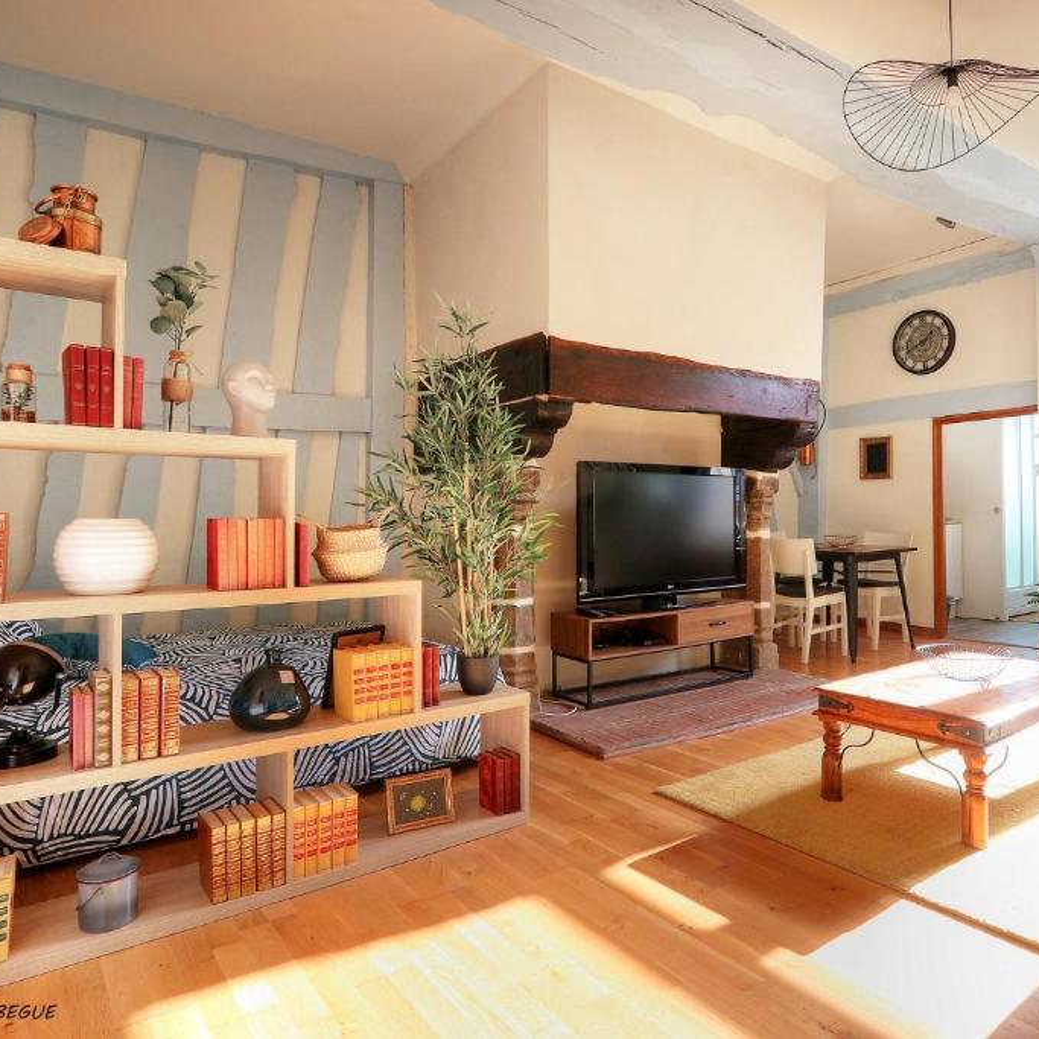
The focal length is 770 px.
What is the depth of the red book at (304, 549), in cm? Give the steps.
Opposite edges: (304, 520), (304, 586)
Physical size ~ 19.4 cm
Size in pixels = 586 - 520 = 66 px
Depth = focal length * physical size / size in pixels = 770 * 19.4 / 66 = 226.3 cm
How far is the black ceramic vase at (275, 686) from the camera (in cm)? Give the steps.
Opposite edges: (229, 704), (311, 704)
Physical size ~ 23.9 cm
Size in pixels = 311 - 229 = 82 px
Depth = focal length * physical size / size in pixels = 770 * 23.9 / 82 = 224.4 cm
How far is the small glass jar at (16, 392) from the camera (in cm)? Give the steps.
Opposite edges: (18, 362), (18, 421)
Physical size ~ 14.5 cm
Size in pixels = 421 - 362 = 59 px
Depth = focal length * physical size / size in pixels = 770 * 14.5 / 59 = 189.2 cm
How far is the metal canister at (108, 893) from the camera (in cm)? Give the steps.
Opposite edges: (109, 852), (109, 932)
Physical size ~ 20.3 cm
Size in pixels = 932 - 852 = 80 px
Depth = focal length * physical size / size in pixels = 770 * 20.3 / 80 = 195.4 cm
